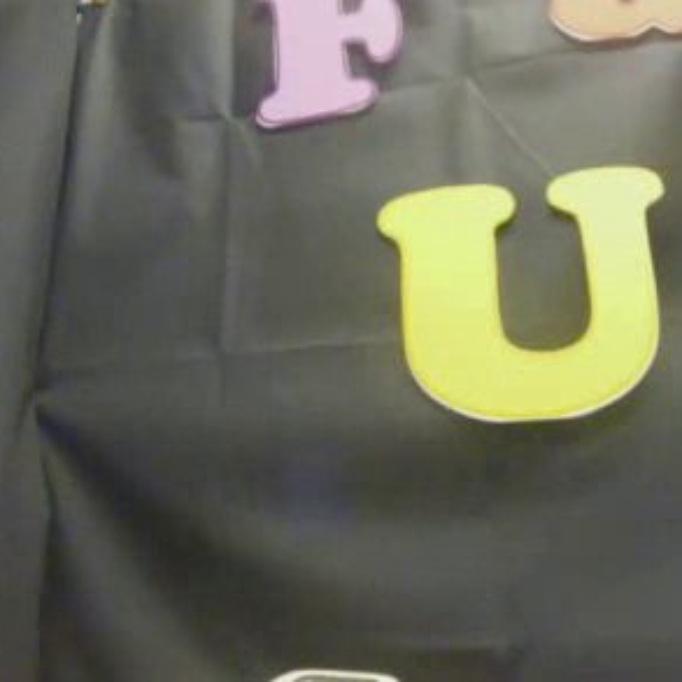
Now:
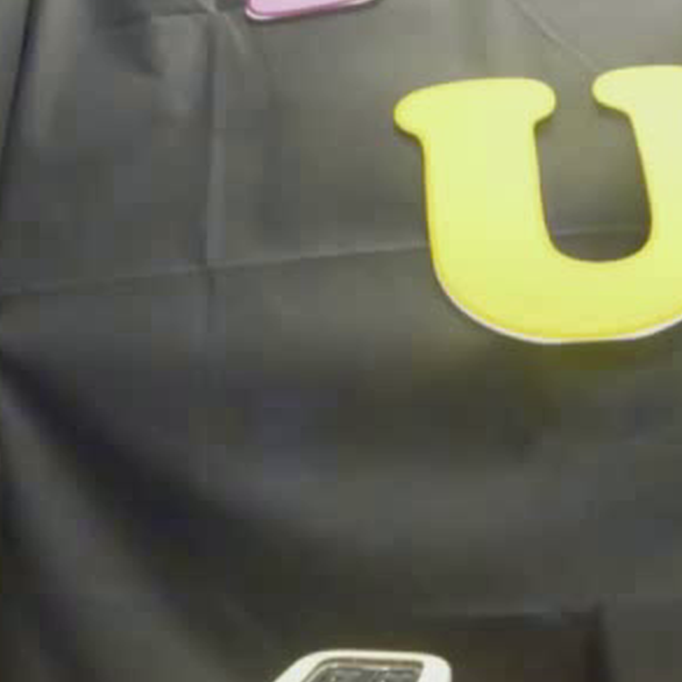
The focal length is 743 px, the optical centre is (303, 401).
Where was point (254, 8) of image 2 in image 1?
[263, 116]
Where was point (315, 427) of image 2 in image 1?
[308, 488]
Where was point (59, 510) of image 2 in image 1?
[97, 553]
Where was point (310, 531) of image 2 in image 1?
[303, 575]
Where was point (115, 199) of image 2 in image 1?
[146, 291]
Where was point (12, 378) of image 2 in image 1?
[61, 442]
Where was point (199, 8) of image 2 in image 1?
[217, 114]
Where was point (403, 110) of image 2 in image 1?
[385, 217]
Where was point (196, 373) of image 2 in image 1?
[212, 442]
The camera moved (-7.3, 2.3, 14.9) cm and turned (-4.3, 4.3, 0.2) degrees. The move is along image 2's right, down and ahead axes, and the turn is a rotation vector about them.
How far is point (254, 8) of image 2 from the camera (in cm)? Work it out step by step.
In image 1: (263, 116)
Lens distortion: too large to triangulate
Depth: about 85.4 cm
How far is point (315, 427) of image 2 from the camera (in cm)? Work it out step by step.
In image 1: (308, 488)
Lens distortion: too large to triangulate
Depth: about 75.5 cm
